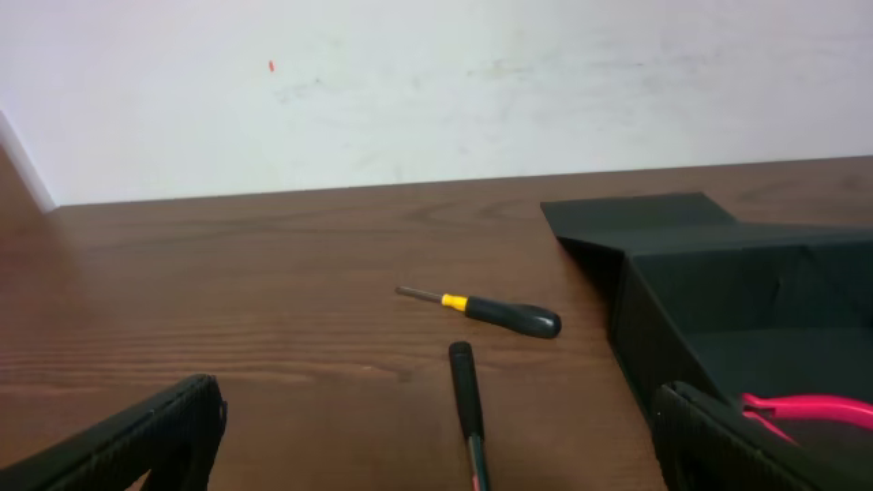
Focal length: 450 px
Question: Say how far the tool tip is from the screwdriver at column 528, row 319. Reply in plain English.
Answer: The screwdriver at column 528, row 319 is 260 mm away.

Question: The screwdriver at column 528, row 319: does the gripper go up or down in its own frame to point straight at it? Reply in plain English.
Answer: It's down.

